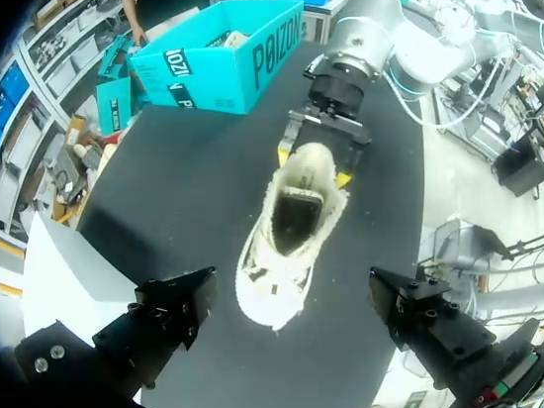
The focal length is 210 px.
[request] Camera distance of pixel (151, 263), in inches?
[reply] 11.8 inches.
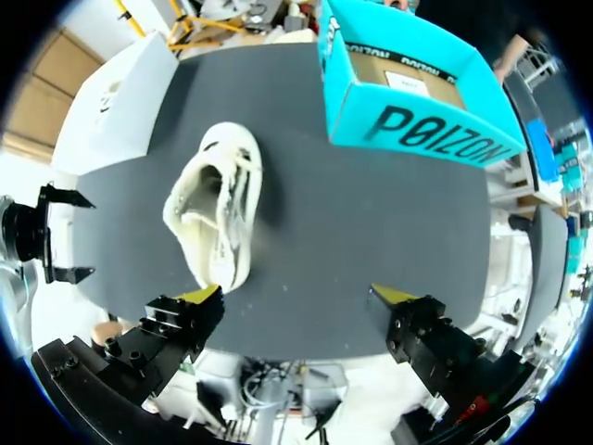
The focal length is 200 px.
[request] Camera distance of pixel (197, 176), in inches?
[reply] 9.3 inches.
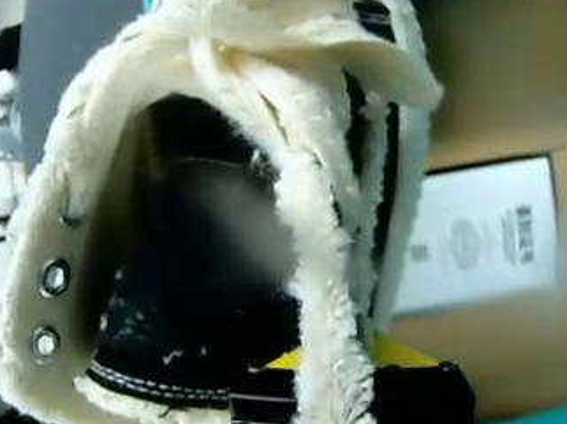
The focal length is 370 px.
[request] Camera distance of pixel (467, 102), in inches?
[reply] 9.6 inches.
